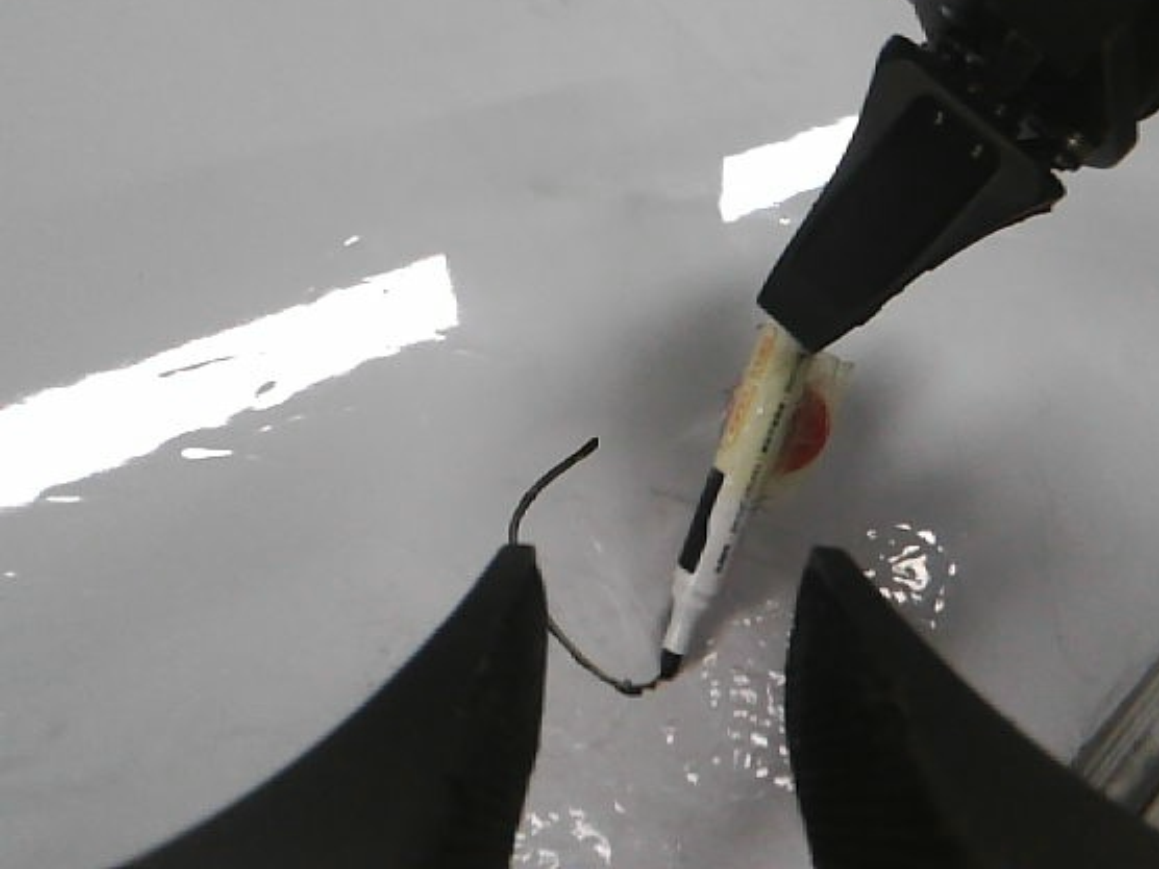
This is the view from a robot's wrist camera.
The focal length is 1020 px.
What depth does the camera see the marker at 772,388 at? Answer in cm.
26.4 centimetres.
